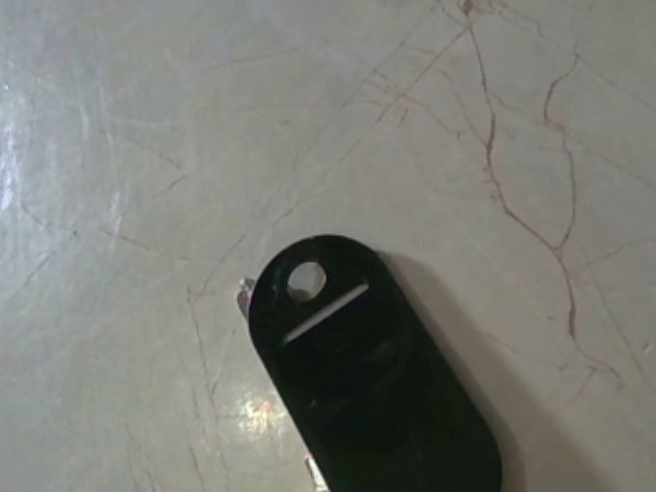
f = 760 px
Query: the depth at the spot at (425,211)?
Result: Estimated at 10.9 centimeters.
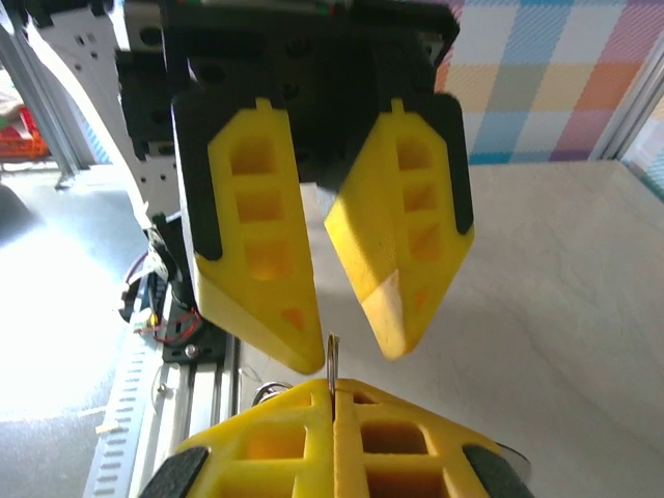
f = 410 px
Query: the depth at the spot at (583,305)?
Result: Estimated at 53.6 centimeters.
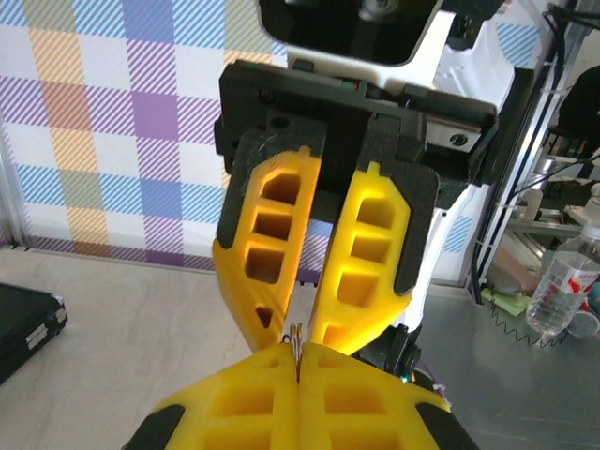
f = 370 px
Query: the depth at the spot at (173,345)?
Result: Estimated at 59.4 centimeters.
